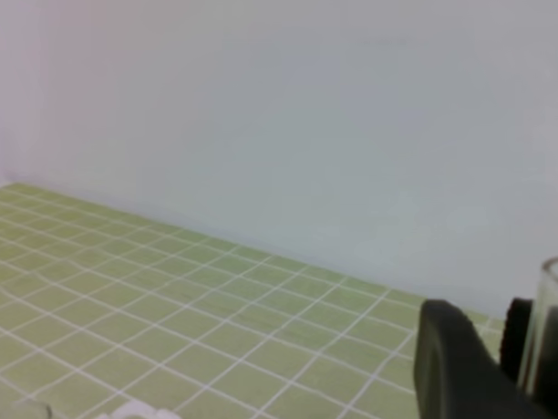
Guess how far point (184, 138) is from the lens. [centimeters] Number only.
68.7
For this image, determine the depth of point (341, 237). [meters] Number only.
0.596
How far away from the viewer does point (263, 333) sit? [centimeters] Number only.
47.8
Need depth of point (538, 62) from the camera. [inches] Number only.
17.4
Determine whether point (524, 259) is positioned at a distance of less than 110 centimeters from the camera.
yes
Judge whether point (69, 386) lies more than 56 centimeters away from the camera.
no
